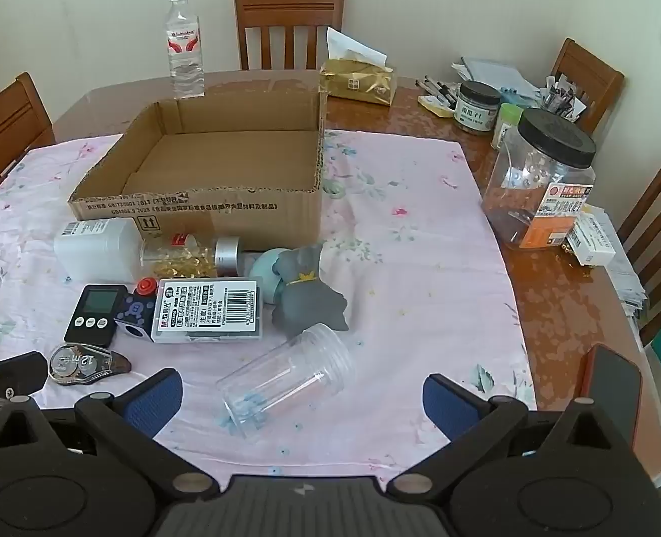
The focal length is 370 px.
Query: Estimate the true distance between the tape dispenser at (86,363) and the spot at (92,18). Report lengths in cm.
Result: Roughly 153.7 centimetres.
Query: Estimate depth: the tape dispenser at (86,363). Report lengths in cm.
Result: Roughly 26.0 centimetres.
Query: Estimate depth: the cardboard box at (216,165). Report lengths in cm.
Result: Roughly 44.3 centimetres.
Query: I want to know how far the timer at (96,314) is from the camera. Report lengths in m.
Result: Roughly 0.296 metres.
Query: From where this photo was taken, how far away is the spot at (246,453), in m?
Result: Roughly 0.238 metres.
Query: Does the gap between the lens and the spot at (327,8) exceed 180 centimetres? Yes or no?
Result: No.
